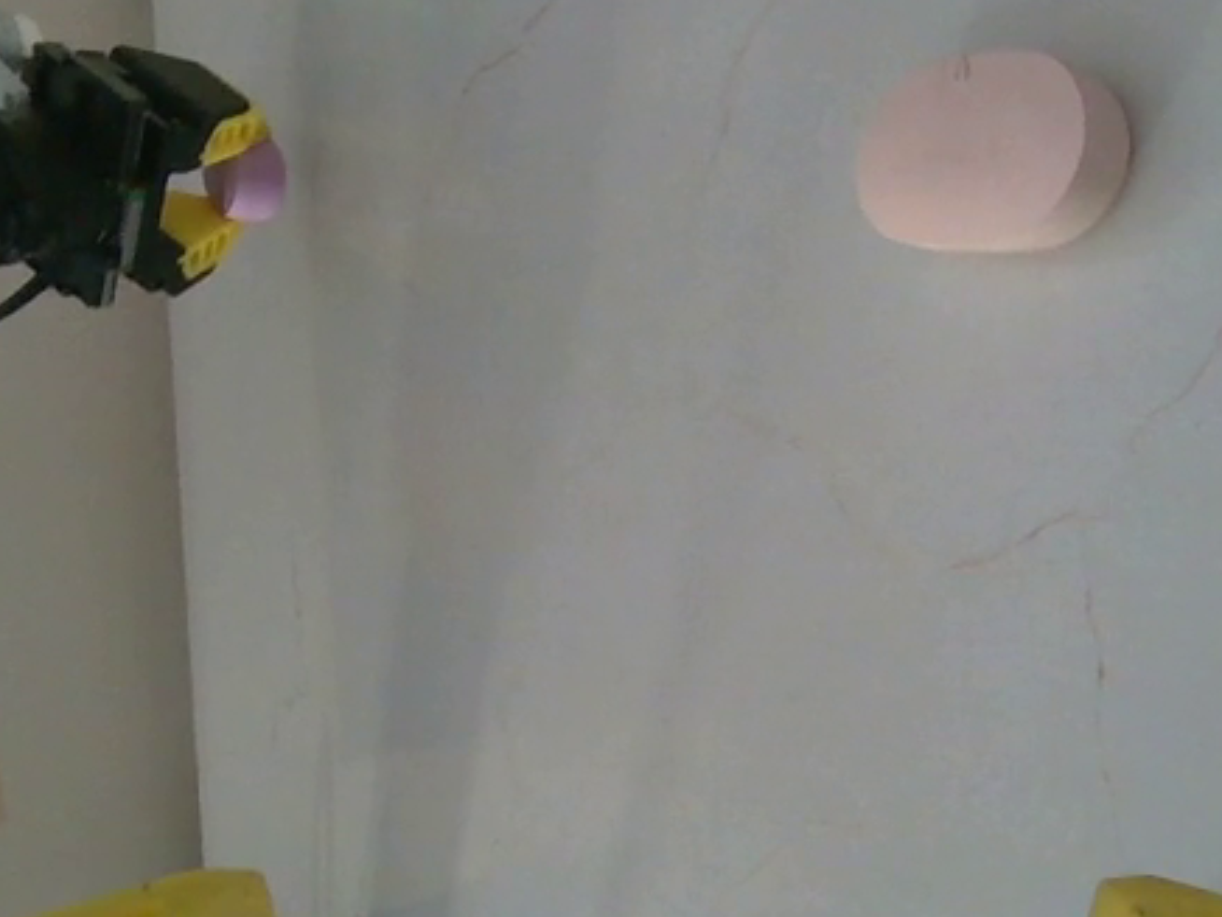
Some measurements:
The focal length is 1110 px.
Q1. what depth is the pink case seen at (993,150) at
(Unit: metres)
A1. Approximately 0.228 m.

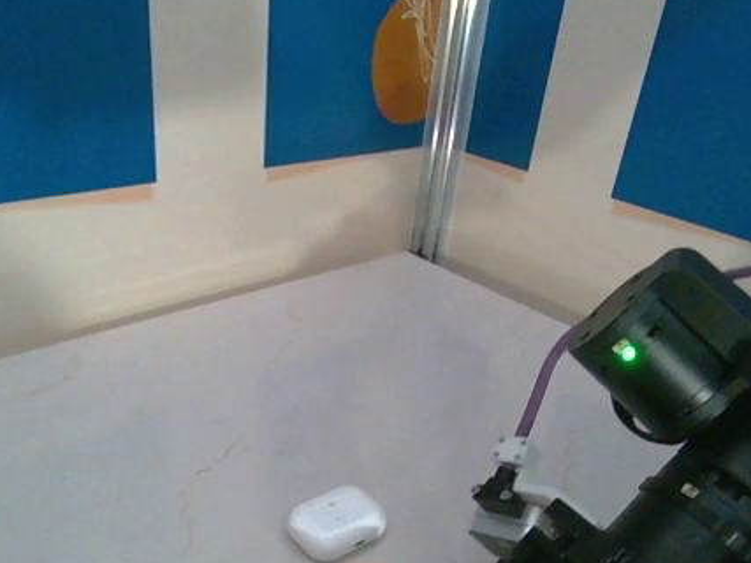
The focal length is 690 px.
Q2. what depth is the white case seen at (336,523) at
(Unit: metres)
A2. Approximately 0.426 m.

